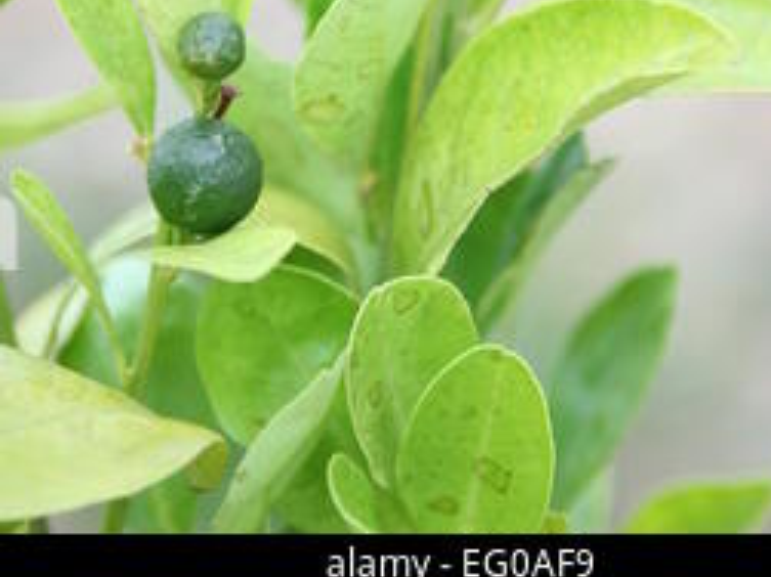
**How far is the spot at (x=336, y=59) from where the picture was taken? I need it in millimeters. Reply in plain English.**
Around 534 millimeters.

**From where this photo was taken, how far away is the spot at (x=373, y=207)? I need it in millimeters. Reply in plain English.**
Its depth is about 580 millimeters.

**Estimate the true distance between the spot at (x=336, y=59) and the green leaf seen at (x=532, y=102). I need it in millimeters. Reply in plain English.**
Somewhere around 33 millimeters.

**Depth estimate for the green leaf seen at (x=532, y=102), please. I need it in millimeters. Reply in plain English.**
Close to 527 millimeters.

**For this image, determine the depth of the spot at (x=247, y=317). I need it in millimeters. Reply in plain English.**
Somewhere near 552 millimeters.

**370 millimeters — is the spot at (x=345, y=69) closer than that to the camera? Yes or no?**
No

